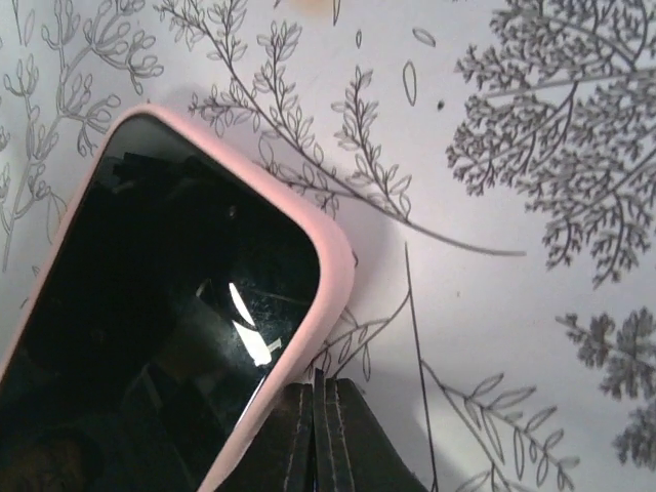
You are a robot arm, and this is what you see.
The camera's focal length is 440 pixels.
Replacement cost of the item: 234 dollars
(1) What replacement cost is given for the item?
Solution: 234 dollars
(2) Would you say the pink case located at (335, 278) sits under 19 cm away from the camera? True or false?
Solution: true
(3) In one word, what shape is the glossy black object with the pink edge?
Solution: Rectangular
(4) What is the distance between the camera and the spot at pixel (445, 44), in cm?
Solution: around 9.0 cm
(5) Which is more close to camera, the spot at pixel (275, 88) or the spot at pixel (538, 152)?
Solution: the spot at pixel (538, 152)
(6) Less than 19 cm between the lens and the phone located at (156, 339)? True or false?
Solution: true
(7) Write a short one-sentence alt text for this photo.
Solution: A phone in a pink case lies on a white surface decorated with dark line drawings of plants, with dark gripper fingers at the bottom edge.
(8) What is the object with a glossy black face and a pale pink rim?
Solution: A phone in a case
